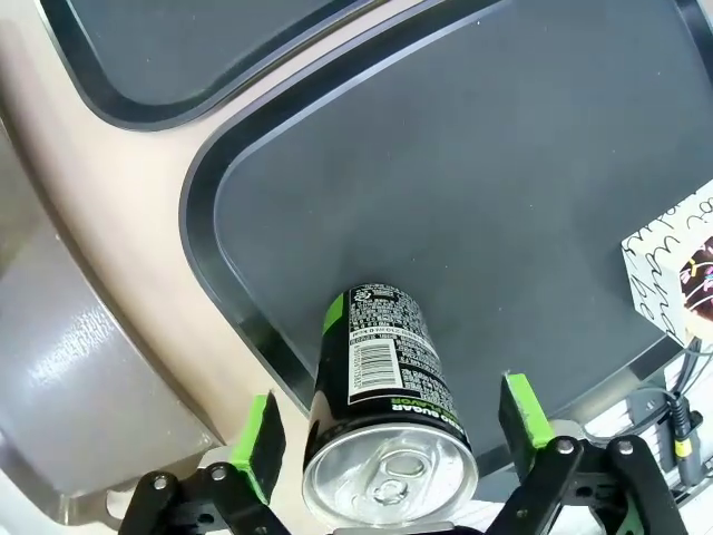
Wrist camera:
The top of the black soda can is 4.5 inches above the work surface.
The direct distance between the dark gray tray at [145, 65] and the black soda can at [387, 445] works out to 8.0 inches.
